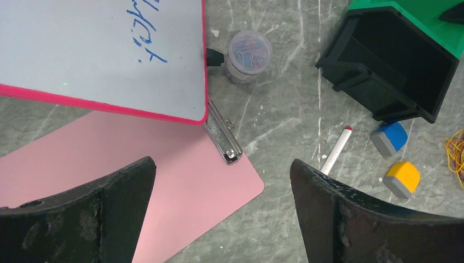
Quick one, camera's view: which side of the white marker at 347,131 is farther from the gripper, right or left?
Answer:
right
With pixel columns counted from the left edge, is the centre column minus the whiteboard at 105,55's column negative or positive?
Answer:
positive
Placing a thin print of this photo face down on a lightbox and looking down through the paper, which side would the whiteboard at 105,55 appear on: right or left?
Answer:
right
